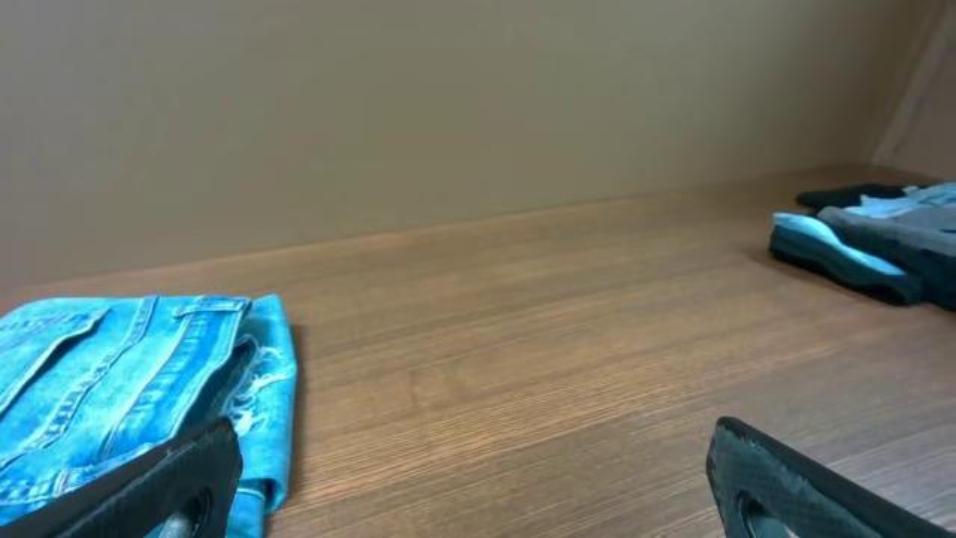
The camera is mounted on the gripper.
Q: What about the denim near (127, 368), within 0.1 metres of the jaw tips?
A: No
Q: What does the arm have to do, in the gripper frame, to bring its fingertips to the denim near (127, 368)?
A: Left 0.225 metres, down 0.120 metres and forward 0.177 metres
